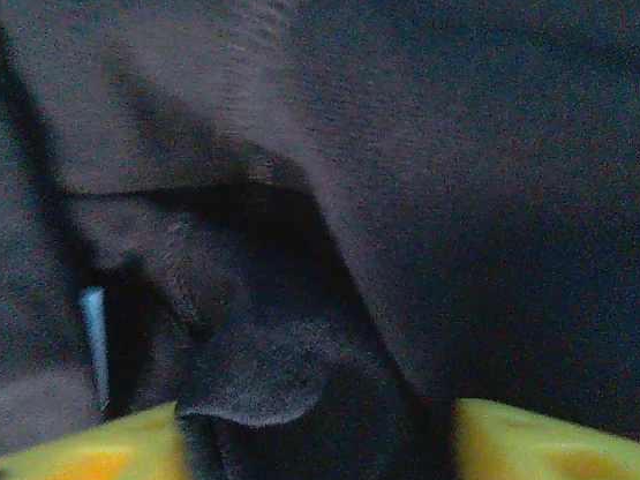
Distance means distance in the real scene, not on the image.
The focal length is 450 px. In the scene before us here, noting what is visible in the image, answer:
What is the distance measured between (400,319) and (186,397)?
44mm

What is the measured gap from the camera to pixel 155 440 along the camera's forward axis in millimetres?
72

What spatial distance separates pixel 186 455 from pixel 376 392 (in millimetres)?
38

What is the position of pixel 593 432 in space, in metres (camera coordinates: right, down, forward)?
(0.045, 0.031, 0.072)

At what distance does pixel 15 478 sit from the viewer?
6.2cm

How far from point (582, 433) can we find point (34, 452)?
0.087 meters

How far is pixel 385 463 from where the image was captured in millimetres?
85

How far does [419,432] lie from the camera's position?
3.53 inches

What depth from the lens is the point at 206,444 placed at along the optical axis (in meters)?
0.086

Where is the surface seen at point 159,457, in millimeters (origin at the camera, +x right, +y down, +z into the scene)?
(-26, 35, 71)

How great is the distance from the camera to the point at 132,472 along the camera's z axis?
64 millimetres

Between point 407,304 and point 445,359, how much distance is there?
0.014m

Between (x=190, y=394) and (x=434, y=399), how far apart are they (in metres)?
0.048

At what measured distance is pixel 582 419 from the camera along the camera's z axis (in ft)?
0.302

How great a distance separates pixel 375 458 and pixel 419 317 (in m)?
0.028

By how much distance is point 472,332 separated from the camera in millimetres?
91

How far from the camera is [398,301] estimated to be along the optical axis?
0.296ft

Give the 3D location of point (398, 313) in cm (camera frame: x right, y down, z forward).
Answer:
(1.6, 1.5, 9.0)
